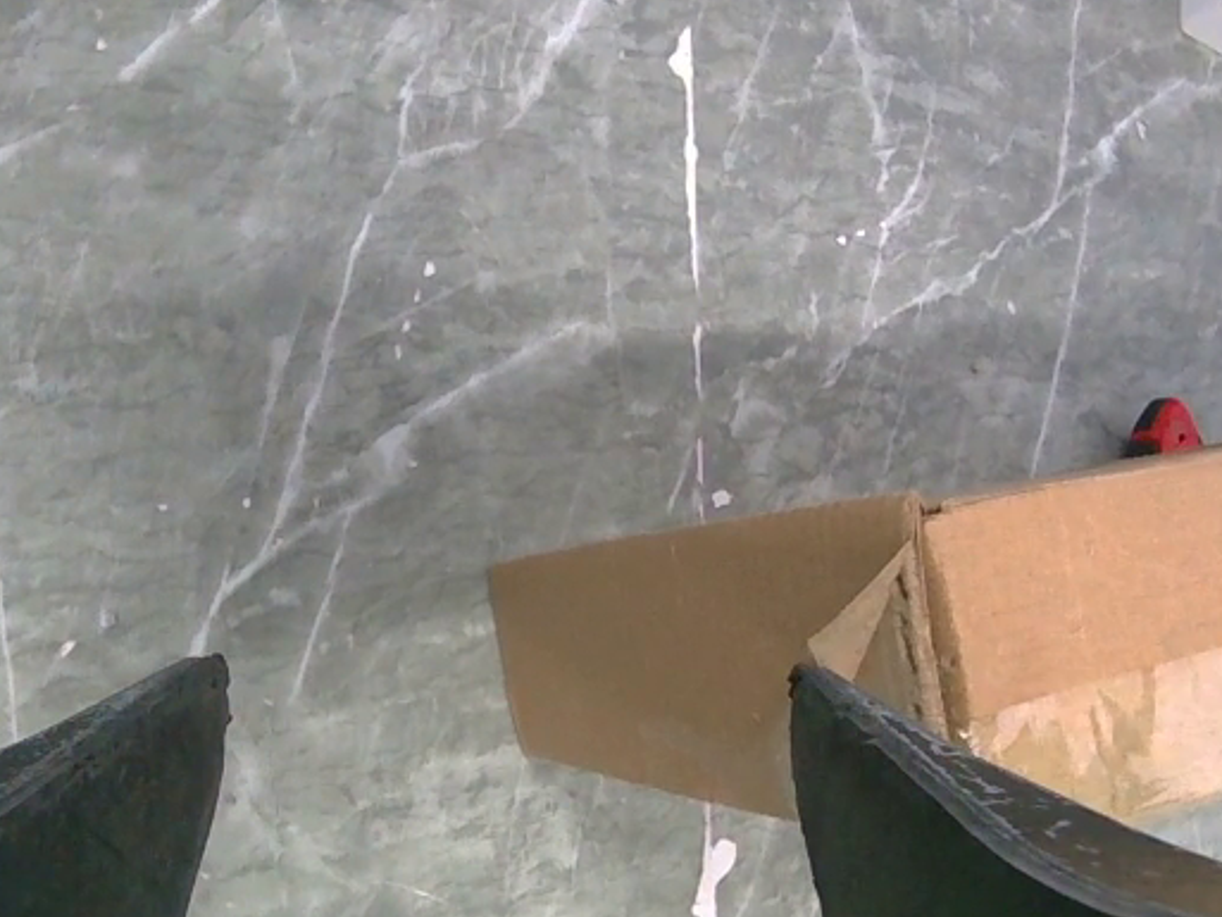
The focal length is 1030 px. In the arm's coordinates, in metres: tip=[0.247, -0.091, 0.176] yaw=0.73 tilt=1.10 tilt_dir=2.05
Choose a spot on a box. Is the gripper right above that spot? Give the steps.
Box: pixel (1163, 620)
Going straight down, the gripper lands at: (275, 697)
Gap right in the picture ≈ 0.118 m
Gap up in the picture ≈ 0.013 m
Picture right, in the arm's axes = (cos(yaw), sin(yaw)) = (cos(0.73), sin(0.73)) = (0.745, 0.667)
Picture up, in the arm's axes = (-sin(yaw), cos(yaw)) = (-0.667, 0.745)
Move = gap right × picture right + gap up × picture up = 0.118 × (0.745, 0.667) + 0.013 × (-0.667, 0.745) = (0.079, 0.088) m
Goal = tip + move = (0.247, -0.091) + (0.079, 0.088) = (0.326, -0.003) m
Length of the move = √(0.079² + 0.088²) = 0.118 m
Lined up (within 0.02 m)? 0.118 ≥ 0.02, so no
